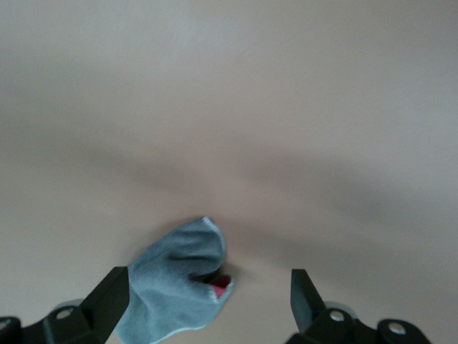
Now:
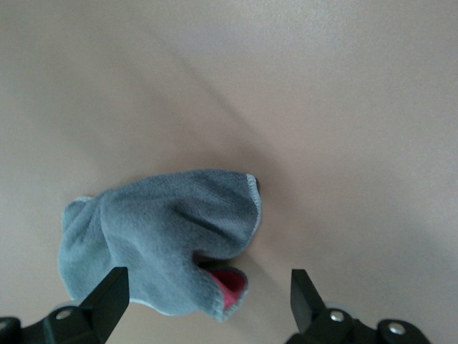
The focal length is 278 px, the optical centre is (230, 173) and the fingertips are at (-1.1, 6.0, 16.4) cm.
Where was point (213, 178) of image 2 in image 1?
[184, 230]
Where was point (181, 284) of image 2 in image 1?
[188, 293]
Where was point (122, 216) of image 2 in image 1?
[143, 276]
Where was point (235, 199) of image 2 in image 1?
[202, 235]
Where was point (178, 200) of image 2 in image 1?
[170, 251]
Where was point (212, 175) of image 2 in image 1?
[183, 228]
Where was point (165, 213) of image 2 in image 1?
[165, 262]
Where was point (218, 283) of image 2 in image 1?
[211, 285]
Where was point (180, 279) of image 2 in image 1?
[187, 291]
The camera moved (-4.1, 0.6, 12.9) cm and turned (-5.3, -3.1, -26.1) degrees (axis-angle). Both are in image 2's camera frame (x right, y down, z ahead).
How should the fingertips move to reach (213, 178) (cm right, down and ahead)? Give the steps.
In image 1: (184, 230)
Lens distortion: small
Without the rotation = (184, 230) rotated by (5.3, 3.1, 26.1) degrees = (185, 182)
Disparity in x = 185 - 213 = -28 px
Pixels from centre = 185 - 230 = -45 px
Depth = (focal length * move right - pixels from centre * move ahead) / disparity = (278 * (-4.1) - (-45) * 12.9) / (-28) = (-1139.8 - (-580.5)) / (-28) = -559.3 / (-28) = 20.0 cm
Right of the camera = (x - centre x) * depth / focal length = (213 - 230) * 20.0 / 278 = -1.2 cm
Down from the camera = (y - centre y) * depth / focal length = (178 - 173) * 20.0 / 278 = 0.4 cm
From the fingertips = (right, down, depth) - fingertips = (-1.2, 0.4, 20.0) - (-1.1, 6.0, 16.4) = (-0.1, -5.6, 3.6) cm
Is that point where the fingertips would close? no
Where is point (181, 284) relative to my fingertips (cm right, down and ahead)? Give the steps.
In image 1: (188, 293)
Lens distortion: small
Without the rotation = (188, 293) rotated by (5.3, 3.1, 26.1) degrees = (163, 238)
Disparity in y = 238 - 284 = -46 px
Pixels from centre = 238 - 173 = 65 px
Depth = (focal length * move down - pixels from centre * move ahead) / disparity = (278 * 0.6 - 65 * 12.9) / (-46) = (166.8 - 838.5) / (-46) = -671.7 / (-46) = 14.6 cm
Right of the camera = (x - centre x) * depth / focal length = (181 - 230) * 14.6 / 278 = -2.6 cm
Down from the camera = (y - centre y) * depth / focal length = (284 - 173) * 14.6 / 278 = 5.8 cm
From the fingertips = (right, down, depth) - fingertips = (-2.6, 5.8, 14.6) - (-1.1, 6.0, 16.4) = (-1.5, -0.2, -1.8) cm
Is that point where the fingertips would close? yes
